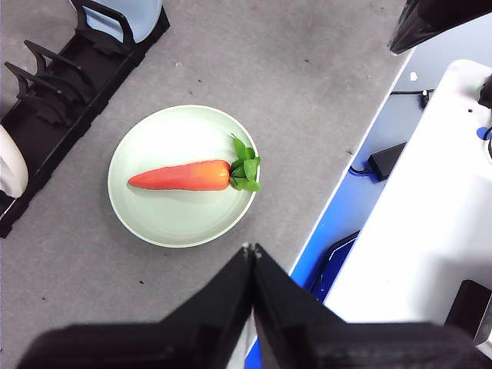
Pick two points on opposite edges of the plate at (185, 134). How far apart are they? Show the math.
Real size ≈ 19.6 cm
Edges: (182, 105), (182, 247)
Apparent size = 247 - 105 = 142 px
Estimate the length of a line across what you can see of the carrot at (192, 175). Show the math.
Real size ≈ 12.8 cm
Edges: (135, 175), (229, 175)
Apparent size = 229 - 135 = 94 px
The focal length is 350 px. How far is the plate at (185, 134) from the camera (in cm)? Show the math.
Distance = focal length · real size / apparent size = 350 · 19.6 / 142 = 48.3 cm
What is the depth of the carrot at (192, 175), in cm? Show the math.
Distance = focal length · real size / apparent size = 350 · 12.8 / 94 = 47.7 cm
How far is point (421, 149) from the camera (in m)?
0.455
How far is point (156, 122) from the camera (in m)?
0.486
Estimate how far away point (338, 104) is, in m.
0.497
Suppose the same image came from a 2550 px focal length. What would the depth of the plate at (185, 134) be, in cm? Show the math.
Distance = focal length · real size / apparent size = 2550 · 19.6 / 142 = 352.0 cm
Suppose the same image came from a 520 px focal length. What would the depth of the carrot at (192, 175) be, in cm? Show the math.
Distance = focal length · real size / apparent size = 520 · 12.8 / 94 = 70.8 cm
